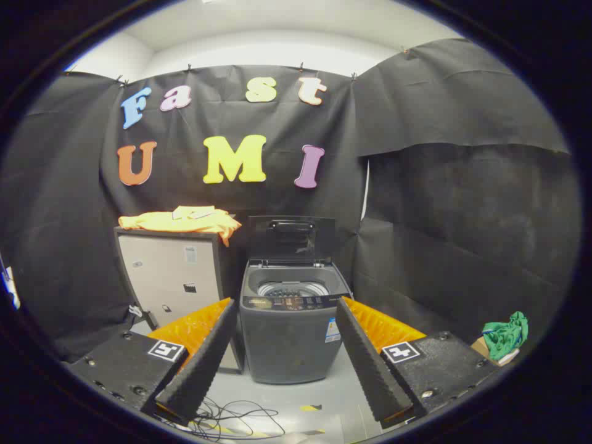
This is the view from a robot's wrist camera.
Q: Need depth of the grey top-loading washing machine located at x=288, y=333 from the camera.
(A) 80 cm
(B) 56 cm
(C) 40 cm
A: B
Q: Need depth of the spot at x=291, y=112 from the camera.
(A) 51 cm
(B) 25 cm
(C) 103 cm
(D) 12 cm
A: C
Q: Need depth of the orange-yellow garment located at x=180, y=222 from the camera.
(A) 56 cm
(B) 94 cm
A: A
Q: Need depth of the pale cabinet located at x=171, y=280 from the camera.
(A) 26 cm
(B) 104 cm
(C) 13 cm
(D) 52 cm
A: D
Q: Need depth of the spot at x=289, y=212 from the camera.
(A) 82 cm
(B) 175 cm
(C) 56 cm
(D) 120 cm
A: D
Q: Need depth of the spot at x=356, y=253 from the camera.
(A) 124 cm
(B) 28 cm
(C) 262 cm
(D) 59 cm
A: A
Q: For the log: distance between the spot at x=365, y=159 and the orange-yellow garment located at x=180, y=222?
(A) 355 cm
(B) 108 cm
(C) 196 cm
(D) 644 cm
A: B
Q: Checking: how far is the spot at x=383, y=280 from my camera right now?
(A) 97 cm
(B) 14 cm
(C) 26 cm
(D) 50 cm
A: A
